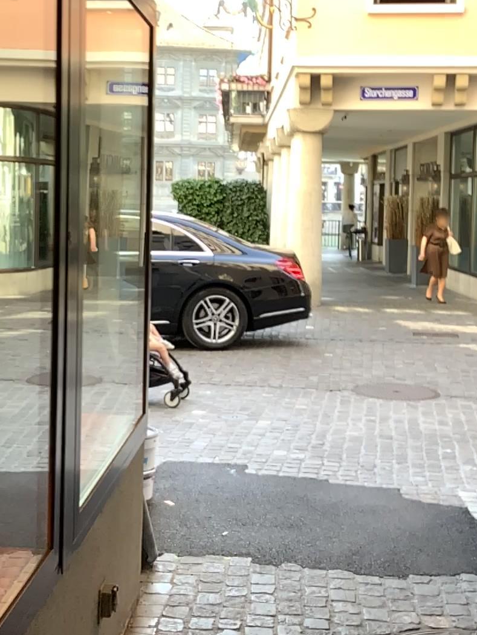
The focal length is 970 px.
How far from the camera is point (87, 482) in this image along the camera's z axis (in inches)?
119

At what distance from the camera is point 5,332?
7.56 feet

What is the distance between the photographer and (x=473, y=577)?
13.0 feet

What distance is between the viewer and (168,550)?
415 cm

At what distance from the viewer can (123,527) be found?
3302 millimetres

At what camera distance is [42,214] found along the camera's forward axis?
7.39ft

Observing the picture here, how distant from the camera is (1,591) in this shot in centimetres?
204
